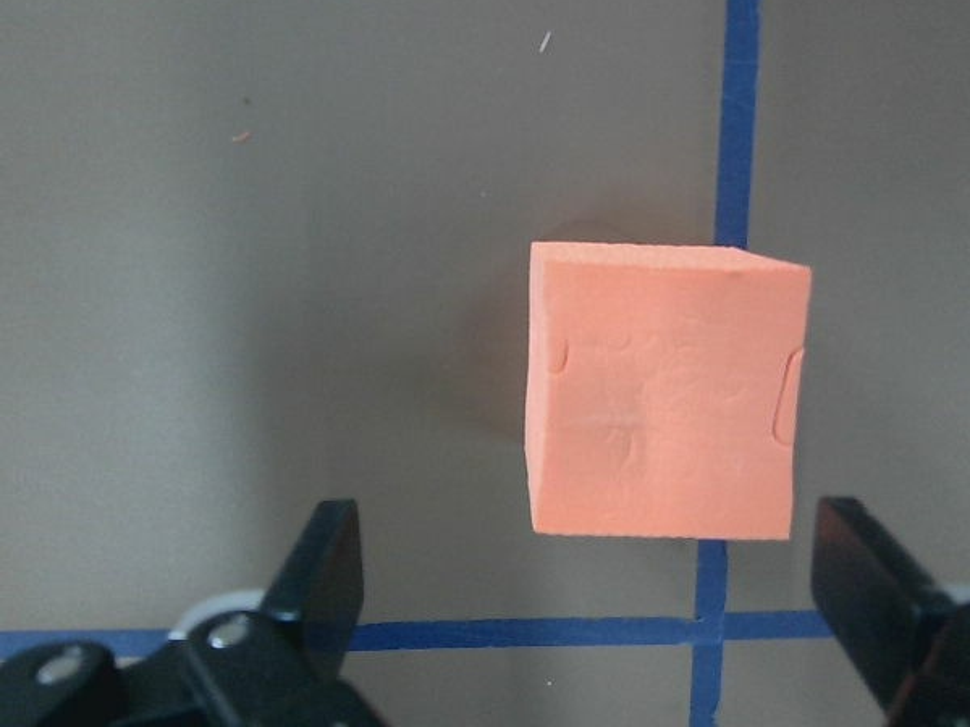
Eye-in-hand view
Along the approach direction, how far is the orange block past the fingertips, in m? Use a full sentence. Depth-wise, along the approach, the orange block lies in front of the fingers by 0.011 metres.
From the hand camera, give the orange block's vertical offset from the gripper centerline. Report lengths in m. Use a full sentence. In the gripper frame, the vertical correction needed to align with the orange block is 0.034 metres up.
What lateral offset do the fingertips have to make up to be aligned with the orange block, in m? Use a full sentence. The lateral shift required before the jaws line up with the orange block is 0.018 metres right.
